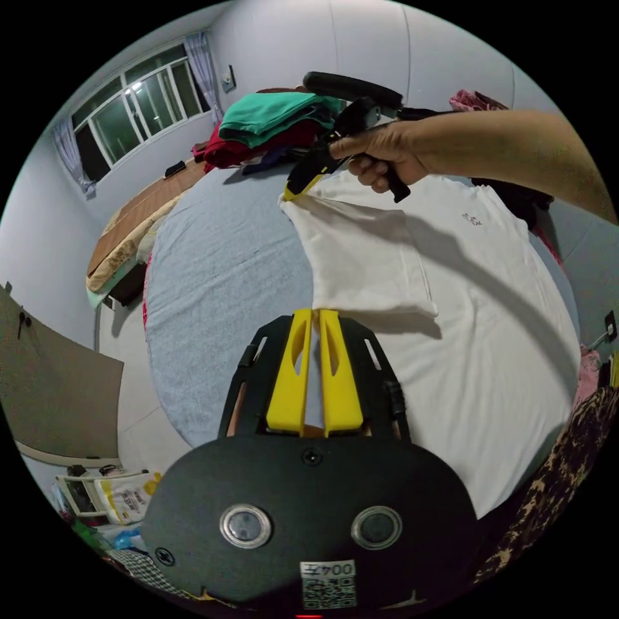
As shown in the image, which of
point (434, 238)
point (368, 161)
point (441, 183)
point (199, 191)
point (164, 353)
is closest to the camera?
point (368, 161)

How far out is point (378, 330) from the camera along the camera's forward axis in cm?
20.1

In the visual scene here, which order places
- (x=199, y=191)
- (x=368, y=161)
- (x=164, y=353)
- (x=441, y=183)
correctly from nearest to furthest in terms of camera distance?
(x=368, y=161) → (x=164, y=353) → (x=441, y=183) → (x=199, y=191)

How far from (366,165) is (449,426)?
32.1 centimetres

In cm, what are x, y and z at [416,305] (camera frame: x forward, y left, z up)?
(18.9, -12.0, 1.0)

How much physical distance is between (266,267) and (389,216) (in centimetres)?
22.7

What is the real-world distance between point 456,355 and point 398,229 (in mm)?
215

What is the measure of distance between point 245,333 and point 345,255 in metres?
0.17

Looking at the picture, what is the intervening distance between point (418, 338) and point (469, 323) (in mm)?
89

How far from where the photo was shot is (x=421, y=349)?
186mm

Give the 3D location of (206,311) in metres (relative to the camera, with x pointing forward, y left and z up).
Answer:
(0.229, 0.149, 0.004)

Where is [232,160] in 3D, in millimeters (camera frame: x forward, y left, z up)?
(376, 228, 439)

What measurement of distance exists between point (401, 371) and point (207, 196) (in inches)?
22.96

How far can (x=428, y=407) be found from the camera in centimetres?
15.8

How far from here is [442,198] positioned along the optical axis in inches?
12.54

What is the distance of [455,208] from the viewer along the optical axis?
302 mm

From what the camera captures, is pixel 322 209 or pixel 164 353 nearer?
pixel 164 353

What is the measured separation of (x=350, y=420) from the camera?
6.2 centimetres

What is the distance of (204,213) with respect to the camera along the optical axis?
1.135 feet

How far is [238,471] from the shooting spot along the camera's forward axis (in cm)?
4.0

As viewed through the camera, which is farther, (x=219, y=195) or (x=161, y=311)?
(x=219, y=195)

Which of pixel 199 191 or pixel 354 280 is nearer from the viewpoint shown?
pixel 354 280

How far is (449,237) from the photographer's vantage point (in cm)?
25.9
